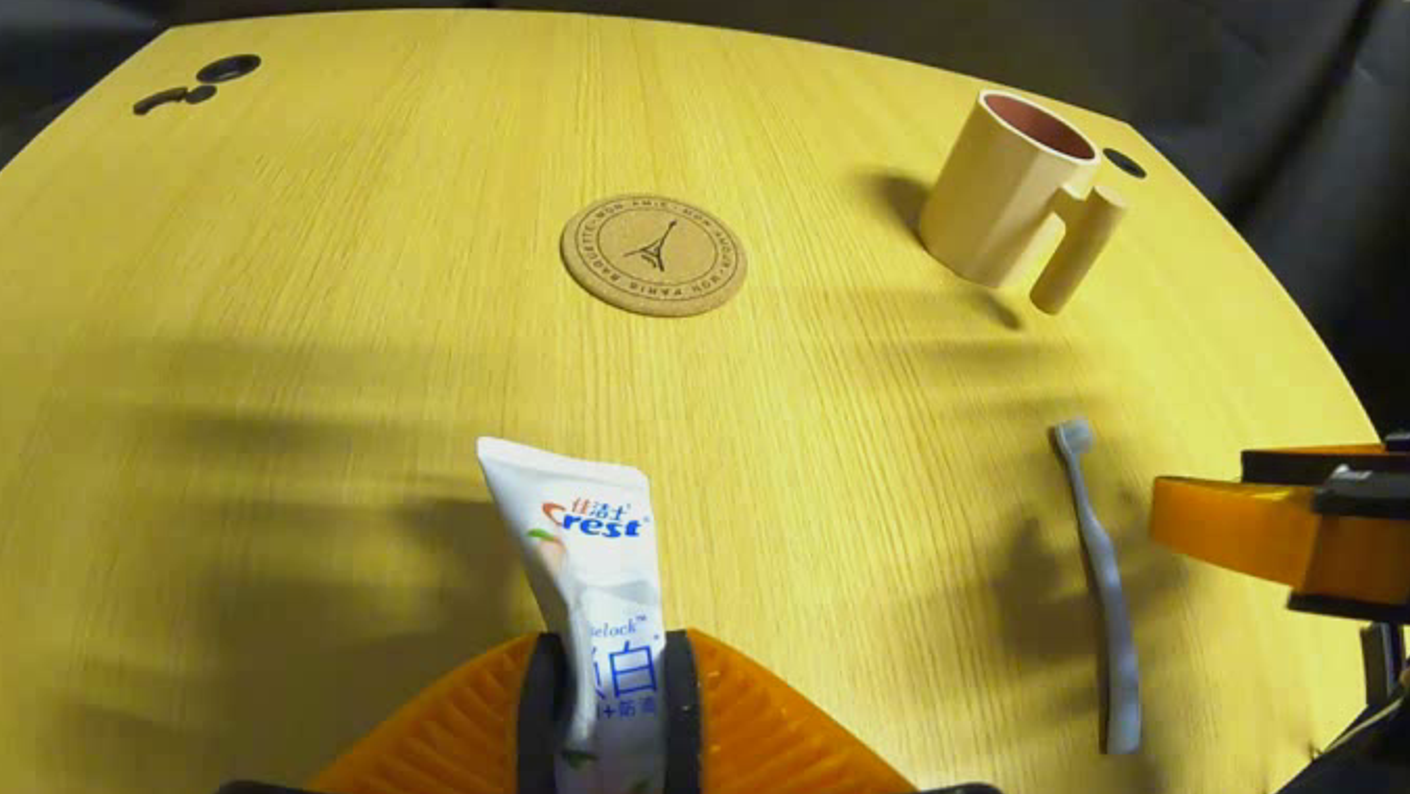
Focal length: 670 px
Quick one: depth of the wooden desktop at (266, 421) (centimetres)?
23.6 centimetres
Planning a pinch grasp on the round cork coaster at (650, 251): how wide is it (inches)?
3.6 inches
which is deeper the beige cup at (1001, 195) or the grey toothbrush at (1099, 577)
The beige cup
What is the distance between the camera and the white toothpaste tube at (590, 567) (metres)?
0.130 metres
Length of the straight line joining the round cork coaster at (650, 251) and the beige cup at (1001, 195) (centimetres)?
19.1 centimetres
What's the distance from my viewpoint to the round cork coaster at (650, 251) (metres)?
0.322 metres
